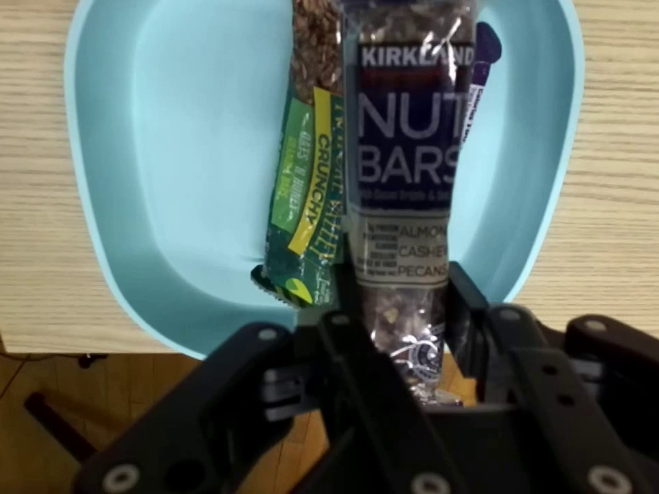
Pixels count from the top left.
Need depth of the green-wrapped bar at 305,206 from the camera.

about 20.3 centimetres

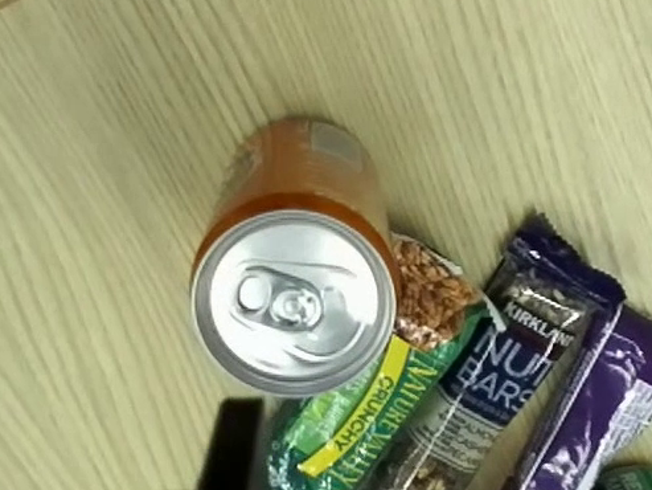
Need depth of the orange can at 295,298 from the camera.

about 25.3 centimetres

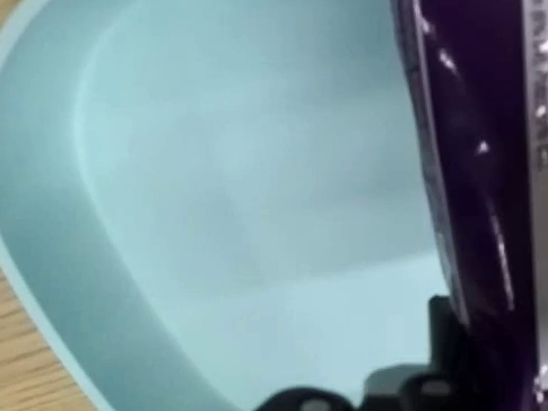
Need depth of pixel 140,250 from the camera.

about 22.9 centimetres

